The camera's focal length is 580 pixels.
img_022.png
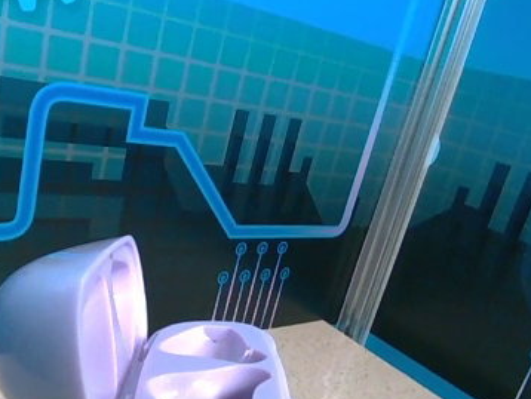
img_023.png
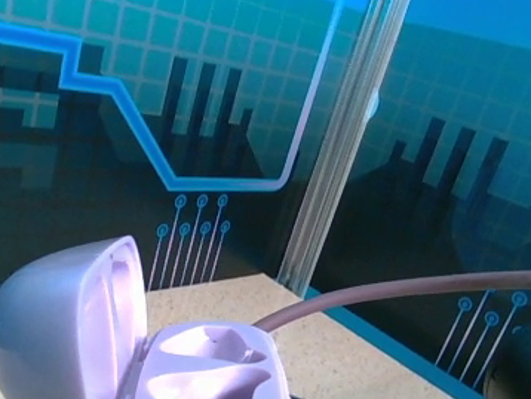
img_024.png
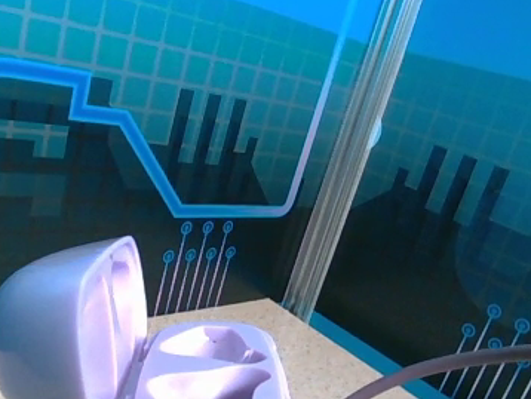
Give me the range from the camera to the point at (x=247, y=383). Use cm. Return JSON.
{"value_cm": 7.3}
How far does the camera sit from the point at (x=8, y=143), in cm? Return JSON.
{"value_cm": 52.7}
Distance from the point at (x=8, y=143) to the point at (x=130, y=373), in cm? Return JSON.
{"value_cm": 51.2}
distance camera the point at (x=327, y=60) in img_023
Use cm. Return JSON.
{"value_cm": 82.0}
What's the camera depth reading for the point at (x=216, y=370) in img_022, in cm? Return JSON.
{"value_cm": 7.5}
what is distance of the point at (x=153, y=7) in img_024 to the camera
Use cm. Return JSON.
{"value_cm": 59.1}
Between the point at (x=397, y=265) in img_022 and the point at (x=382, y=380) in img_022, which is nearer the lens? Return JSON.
{"value": "point at (x=382, y=380) in img_022"}
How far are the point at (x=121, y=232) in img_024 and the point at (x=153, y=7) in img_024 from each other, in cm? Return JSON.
{"value_cm": 24.9}
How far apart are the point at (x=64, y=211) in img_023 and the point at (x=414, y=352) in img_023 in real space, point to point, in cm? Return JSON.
{"value_cm": 51.5}
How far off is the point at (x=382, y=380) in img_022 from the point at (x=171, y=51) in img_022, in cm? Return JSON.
{"value_cm": 49.0}
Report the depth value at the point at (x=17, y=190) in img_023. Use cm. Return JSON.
{"value_cm": 55.3}
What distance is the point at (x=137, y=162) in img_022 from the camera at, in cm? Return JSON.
{"value_cm": 59.1}
